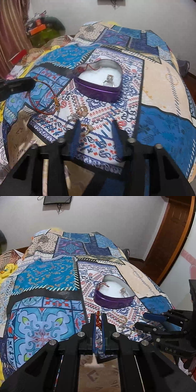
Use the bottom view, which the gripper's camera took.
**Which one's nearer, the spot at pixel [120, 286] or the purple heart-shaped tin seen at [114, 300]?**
The purple heart-shaped tin seen at [114, 300].

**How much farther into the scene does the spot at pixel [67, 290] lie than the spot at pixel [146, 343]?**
6.7 in.

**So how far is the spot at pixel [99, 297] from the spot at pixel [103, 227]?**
62.3 in.

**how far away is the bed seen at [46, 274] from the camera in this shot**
10.0 in.

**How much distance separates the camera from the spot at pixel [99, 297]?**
8.1 in.

